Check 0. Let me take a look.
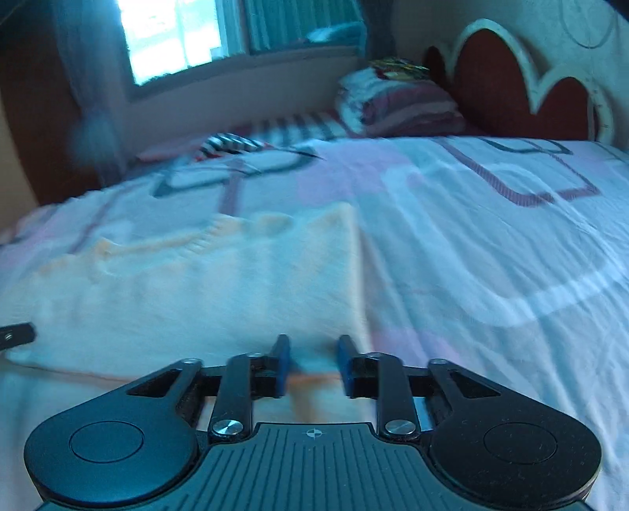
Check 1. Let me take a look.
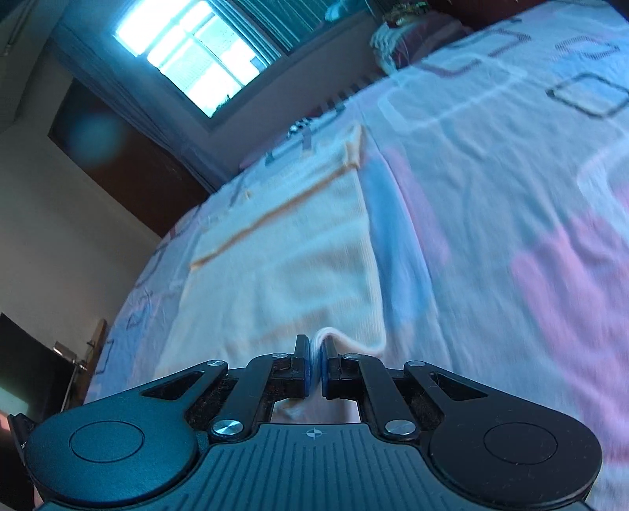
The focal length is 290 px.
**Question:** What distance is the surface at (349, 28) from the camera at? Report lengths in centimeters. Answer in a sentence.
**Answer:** Looking through the camera, the surface at (349, 28) is about 154.9 cm away.

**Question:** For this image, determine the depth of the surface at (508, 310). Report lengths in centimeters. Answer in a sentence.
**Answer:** Looking through the camera, the surface at (508, 310) is about 15.8 cm away.

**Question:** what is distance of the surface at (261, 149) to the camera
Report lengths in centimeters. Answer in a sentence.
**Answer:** In camera coordinates, the surface at (261, 149) has a depth of 203.8 cm.

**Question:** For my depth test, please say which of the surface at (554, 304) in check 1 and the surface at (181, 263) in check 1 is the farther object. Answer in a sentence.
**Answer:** Of the surface at (554, 304) in check 1 and the surface at (181, 263) in check 1, the one sitting further away is the surface at (181, 263) in check 1.

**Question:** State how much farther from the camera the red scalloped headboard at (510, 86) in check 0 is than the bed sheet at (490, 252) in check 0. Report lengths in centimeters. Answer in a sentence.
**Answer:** With the bed sheet at (490, 252) in check 0 set to zero depth, the red scalloped headboard at (510, 86) in check 0 sits at 64.6 cm.

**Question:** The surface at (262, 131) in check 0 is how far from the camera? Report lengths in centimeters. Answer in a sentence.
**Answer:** The surface at (262, 131) in check 0 is at a depth of 149.5 cm.

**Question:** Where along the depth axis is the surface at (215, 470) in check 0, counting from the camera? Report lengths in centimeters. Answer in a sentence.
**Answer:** In camera coordinates, the surface at (215, 470) in check 0 has a depth of 4.3 cm.

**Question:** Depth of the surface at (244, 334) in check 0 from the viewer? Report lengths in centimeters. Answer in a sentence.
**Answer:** The surface at (244, 334) in check 0 sits 18.0 cm from the camera.

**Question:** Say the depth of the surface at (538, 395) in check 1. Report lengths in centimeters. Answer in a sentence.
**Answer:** The surface at (538, 395) in check 1 sits 11.4 cm from the camera.

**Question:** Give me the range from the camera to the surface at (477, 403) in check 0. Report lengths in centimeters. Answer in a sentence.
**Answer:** Along the camera's viewing axis, the surface at (477, 403) in check 0 is 6.0 cm out.

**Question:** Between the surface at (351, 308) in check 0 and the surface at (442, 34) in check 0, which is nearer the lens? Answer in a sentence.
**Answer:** Between the surface at (442, 34) in check 0 and the surface at (351, 308) in check 0, the lens is nearest to the surface at (351, 308) in check 0.

